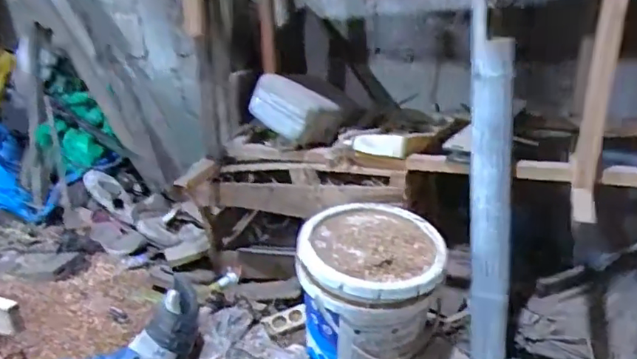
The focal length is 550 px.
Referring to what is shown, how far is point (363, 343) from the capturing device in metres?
1.072

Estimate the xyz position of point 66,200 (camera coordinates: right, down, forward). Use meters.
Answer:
(-0.872, 0.076, 1.905)

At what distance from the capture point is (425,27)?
5.298 feet

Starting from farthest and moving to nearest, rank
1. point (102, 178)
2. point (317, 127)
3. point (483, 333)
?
point (102, 178) > point (317, 127) > point (483, 333)

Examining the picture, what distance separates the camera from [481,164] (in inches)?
42.87

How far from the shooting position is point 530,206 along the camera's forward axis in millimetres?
1332

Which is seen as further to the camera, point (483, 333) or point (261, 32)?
point (261, 32)

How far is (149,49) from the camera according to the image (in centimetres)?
202.6

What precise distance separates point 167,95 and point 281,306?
100.6cm

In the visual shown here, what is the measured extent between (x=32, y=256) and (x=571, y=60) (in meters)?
1.632

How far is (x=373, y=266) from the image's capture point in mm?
1048

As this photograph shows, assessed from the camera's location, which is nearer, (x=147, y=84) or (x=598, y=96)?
(x=598, y=96)

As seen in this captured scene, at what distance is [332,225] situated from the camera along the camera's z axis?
1180mm

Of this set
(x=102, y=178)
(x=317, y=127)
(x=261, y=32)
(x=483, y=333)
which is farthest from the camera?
(x=102, y=178)

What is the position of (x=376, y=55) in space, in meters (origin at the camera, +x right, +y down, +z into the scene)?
(0.176, -0.372, 1.678)

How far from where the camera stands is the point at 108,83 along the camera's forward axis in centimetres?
204.5

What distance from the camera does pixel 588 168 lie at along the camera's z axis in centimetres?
105.5

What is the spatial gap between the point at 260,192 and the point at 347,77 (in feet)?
1.561

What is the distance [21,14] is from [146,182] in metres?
0.832

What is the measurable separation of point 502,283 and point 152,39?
4.970 ft

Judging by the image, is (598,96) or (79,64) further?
(79,64)

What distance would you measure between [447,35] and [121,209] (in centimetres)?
116.1

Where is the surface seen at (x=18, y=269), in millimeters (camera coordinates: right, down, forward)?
(-806, 244, 1473)
